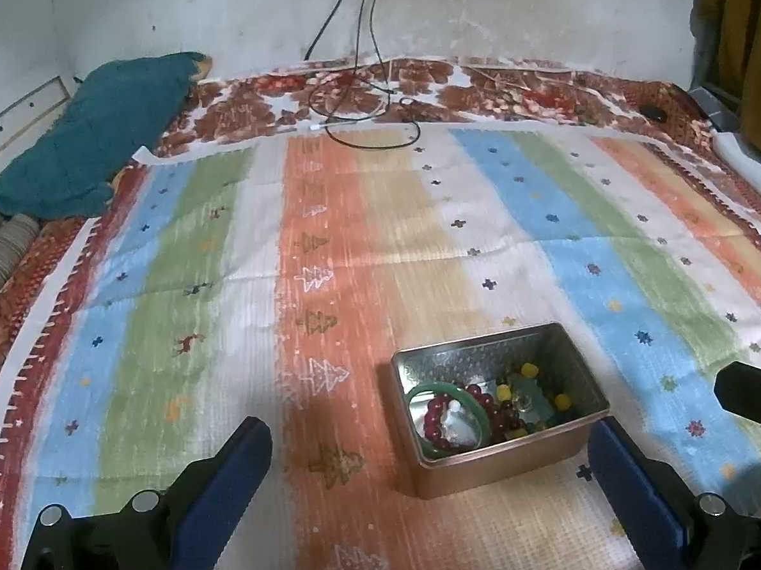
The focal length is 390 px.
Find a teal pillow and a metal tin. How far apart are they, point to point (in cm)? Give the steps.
Teal pillow: at (125, 103), depth ≈ 58.2 cm
Metal tin: at (477, 360), depth ≈ 31.3 cm
Offset across the image ≈ 87.1 cm
Depth offset = 58.2 - 31.3 = 26.9 cm
Total distance = √(offset across the image² + depth offset²) = √(87.1² + 26.9²) = 91.2 cm
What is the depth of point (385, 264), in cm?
44.3
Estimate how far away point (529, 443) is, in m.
0.238
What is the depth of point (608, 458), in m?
0.095
